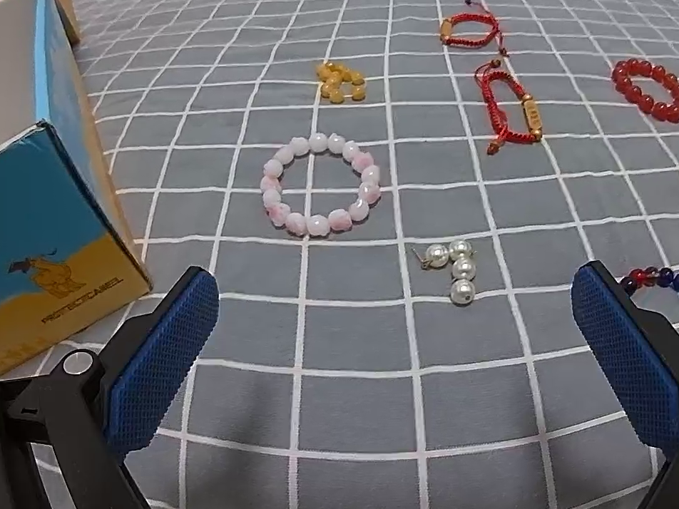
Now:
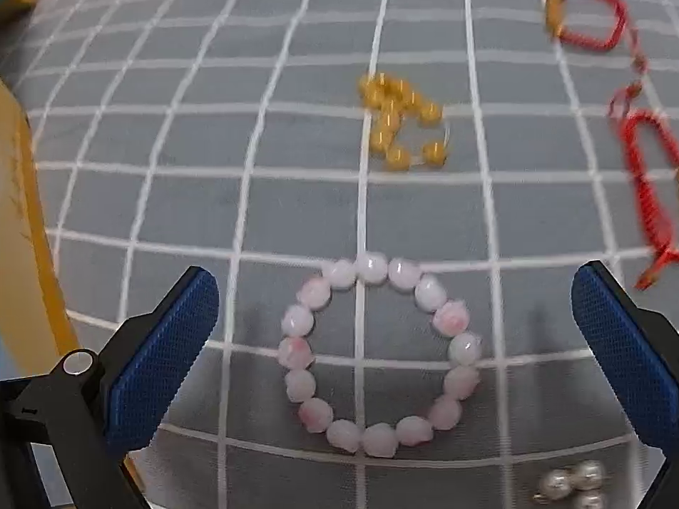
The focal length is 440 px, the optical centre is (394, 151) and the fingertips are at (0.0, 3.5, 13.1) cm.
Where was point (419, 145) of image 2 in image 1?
[350, 92]
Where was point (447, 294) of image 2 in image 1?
[361, 150]
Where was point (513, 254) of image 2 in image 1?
[403, 136]
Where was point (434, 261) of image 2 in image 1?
[356, 141]
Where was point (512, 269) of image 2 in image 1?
[401, 143]
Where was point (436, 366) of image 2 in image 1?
[355, 190]
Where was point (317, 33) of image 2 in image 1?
[292, 48]
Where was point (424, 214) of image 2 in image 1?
[350, 120]
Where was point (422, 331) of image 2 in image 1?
[346, 172]
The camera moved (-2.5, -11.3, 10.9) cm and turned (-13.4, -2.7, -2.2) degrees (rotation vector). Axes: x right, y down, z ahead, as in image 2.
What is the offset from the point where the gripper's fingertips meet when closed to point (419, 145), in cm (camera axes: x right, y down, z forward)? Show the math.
In image 1: (350, 92)
Lens distortion: small
With the camera's turn undone = (350, 92) rotated by (13.4, 2.7, 2.2) degrees = (373, -19)
Parallax in y = -19 - 145 = -164 px
Pixels from centre = -19 - 151 = -170 px
Depth = (focal length * move down - pixels from centre * move ahead) / parallax = (440 * (-11.3) - (-170) * 10.9) / (-164) = (-4972 - (-1853)) / (-164) = -3119 / (-164) = 19.0 cm
Right of the camera = (x - centre x) * depth / focal length = (419 - 394) * 19.0 / 440 = 1.1 cm
Down from the camera = (y - centre y) * depth / focal length = (145 - 151) * 19.0 / 440 = -0.3 cm
From the fingertips = (right, down, depth) - fingertips = (1.1, -0.3, 19.0) - (0.0, 3.5, 13.1) = (1.1, -3.8, 5.9) cm
Between the fingers? no
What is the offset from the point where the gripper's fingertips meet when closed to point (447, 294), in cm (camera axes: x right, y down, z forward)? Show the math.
In image 1: (361, 150)
Lens distortion: small
With the camera's turn undone = (361, 150) rotated by (13.4, 2.7, 2.2) degrees = (383, 44)
Parallax in y = 44 - 294 = -250 px
Pixels from centre = 44 - 151 = -107 px
Depth = (focal length * move down - pixels from centre * move ahead) / parallax = (440 * (-11.3) - (-107) * 10.9) / (-250) = (-4972 - (-1166.3)) / (-250) = -3805.7 / (-250) = 15.2 cm
Right of the camera ~ 1.9 cm
Down from the camera ~ 5.2 cm
From the fingertips = (right, down, depth) - fingertips = (1.9, 5.2, 15.2) - (0.0, 3.5, 13.1) = (1.9, 1.7, 2.1) cm
Between the fingers? no
